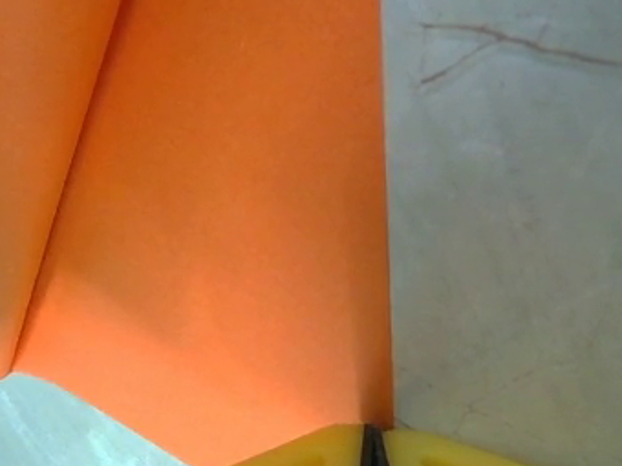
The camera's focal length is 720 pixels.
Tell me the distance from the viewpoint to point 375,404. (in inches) 3.5 inches.
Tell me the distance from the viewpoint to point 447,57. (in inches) 2.4 inches.
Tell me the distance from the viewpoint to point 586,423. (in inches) 2.8 inches.
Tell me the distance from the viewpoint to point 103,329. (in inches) 5.0 inches.
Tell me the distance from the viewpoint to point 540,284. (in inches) 2.6 inches.
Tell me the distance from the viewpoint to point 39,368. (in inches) 6.0 inches.
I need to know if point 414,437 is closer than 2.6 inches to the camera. Nope.
